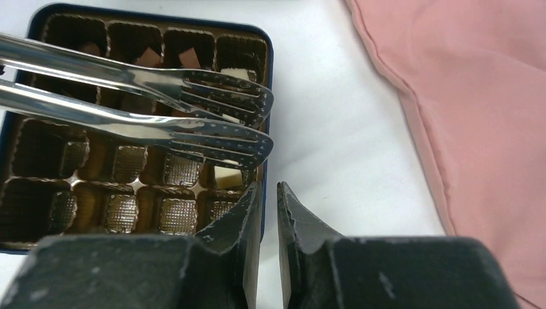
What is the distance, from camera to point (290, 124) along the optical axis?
0.902ft

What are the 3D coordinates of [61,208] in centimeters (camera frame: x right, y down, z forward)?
(-17.2, 4.4, 22.6)

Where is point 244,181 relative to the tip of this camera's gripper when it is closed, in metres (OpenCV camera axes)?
(-0.019, 0.004, 0.069)

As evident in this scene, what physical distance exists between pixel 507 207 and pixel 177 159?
30.4 centimetres

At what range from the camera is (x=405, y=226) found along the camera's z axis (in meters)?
0.267

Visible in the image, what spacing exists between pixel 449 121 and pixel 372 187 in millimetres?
101

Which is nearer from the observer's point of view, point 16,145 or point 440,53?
point 16,145

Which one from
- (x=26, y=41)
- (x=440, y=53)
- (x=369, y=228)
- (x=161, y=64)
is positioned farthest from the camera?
(x=440, y=53)

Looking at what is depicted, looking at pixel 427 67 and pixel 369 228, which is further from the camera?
pixel 427 67

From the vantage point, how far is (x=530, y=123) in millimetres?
267

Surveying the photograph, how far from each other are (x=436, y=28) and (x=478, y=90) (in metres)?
0.077

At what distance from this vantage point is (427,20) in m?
0.289

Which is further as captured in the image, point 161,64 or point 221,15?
point 221,15

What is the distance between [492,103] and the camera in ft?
0.903

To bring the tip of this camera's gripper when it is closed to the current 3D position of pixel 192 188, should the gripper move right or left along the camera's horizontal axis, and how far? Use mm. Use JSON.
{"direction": "left", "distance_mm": 55}

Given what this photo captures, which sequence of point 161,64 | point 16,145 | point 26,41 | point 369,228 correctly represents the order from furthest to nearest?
point 369,228, point 161,64, point 16,145, point 26,41

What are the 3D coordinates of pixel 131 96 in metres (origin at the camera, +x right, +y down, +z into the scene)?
(-0.118, -0.050, 0.234)

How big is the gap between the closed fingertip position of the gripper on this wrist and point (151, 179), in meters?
0.113

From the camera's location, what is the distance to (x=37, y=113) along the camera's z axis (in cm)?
12.9

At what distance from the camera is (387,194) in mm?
272

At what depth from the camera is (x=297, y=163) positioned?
0.268 meters

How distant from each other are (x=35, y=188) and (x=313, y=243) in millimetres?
229

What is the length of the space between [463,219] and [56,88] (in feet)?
1.217

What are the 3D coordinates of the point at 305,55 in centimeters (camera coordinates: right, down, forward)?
(3.6, -10.5, 29.3)

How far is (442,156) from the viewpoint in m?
0.264

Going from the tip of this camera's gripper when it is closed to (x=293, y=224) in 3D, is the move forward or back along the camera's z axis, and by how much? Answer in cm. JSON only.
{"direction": "back", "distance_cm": 6.3}

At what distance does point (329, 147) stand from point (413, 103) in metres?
0.092
